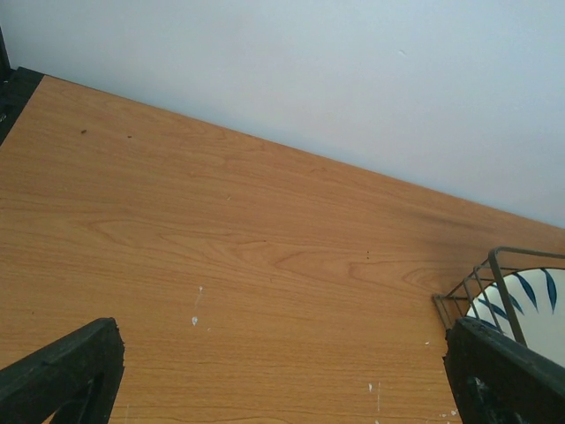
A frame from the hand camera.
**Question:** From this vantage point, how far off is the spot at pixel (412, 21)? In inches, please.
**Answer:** 15.8

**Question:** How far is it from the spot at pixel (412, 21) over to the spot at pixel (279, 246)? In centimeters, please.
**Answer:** 31.1

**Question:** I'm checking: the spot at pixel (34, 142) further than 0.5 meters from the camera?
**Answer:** nope

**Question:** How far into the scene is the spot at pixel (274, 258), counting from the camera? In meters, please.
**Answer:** 0.421

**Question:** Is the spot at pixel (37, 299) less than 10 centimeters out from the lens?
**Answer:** nope

